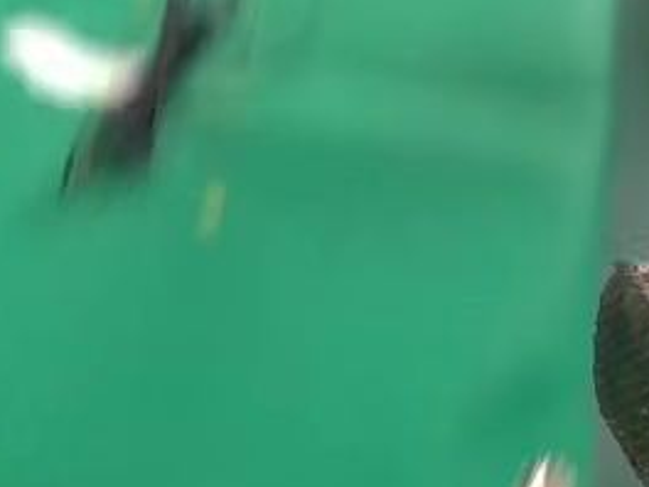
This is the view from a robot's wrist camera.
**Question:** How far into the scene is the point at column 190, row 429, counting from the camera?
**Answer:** 44 centimetres

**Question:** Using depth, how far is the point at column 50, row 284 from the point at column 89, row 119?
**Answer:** 10 centimetres

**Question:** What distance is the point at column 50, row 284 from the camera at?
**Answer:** 48 centimetres

